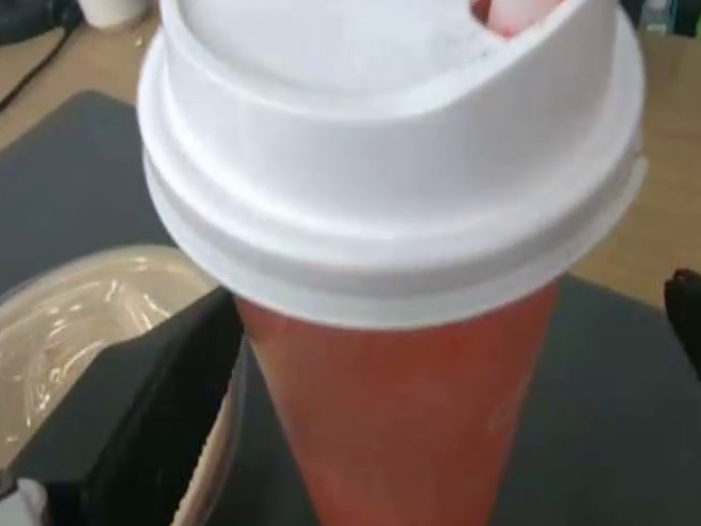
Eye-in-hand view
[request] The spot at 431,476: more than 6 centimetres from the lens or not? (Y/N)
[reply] Y
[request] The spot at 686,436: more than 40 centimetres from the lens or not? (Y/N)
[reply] N
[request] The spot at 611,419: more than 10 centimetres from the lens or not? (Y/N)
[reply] Y
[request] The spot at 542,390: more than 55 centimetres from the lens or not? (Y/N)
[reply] N
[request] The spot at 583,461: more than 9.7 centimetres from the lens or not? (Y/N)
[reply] Y
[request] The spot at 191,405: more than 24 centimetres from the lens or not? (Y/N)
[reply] N
